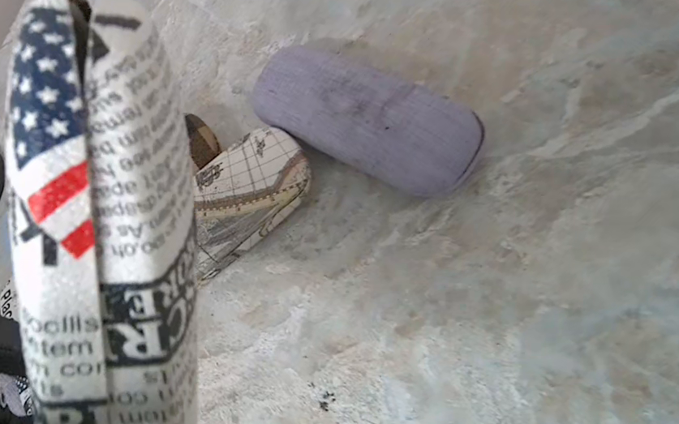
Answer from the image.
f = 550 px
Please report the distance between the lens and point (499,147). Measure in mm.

About 395 millimeters.

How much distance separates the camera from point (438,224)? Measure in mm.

Looks like 386 millimeters.

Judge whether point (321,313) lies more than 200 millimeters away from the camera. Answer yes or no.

Yes

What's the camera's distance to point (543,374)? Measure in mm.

That's 345 millimeters.

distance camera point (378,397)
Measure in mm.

It's about 358 millimeters away.

